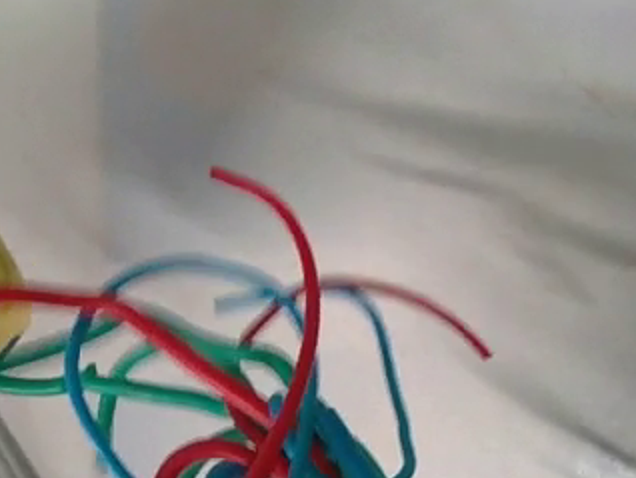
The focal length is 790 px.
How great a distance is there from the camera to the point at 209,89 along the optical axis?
248 mm

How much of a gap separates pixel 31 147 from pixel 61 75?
70mm

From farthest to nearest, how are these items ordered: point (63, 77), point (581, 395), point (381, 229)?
point (63, 77), point (381, 229), point (581, 395)

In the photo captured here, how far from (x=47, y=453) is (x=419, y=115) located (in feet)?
1.252

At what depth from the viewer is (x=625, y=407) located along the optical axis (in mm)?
125

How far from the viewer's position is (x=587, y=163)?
129 millimetres

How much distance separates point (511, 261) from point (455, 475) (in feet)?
0.164

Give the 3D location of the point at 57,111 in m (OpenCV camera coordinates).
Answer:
(-0.119, -0.058, 0.384)

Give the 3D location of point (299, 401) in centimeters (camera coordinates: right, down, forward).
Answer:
(-0.2, 2.1, 10.3)

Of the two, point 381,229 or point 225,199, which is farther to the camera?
point 225,199

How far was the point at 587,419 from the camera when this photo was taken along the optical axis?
132 millimetres

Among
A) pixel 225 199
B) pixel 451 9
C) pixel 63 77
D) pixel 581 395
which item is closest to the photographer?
pixel 581 395

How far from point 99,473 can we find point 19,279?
0.877 feet

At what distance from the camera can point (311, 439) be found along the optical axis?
0.329 ft

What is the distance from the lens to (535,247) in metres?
0.140

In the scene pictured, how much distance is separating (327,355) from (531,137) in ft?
0.285

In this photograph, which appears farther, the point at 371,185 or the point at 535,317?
the point at 371,185

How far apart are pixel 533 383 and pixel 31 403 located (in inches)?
16.33

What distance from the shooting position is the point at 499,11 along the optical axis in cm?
14.4

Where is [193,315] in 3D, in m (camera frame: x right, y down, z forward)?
(-0.042, 0.026, 0.272)

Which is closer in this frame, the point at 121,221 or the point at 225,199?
the point at 225,199

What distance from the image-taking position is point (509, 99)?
0.471 feet

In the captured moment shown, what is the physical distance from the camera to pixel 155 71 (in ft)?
0.928
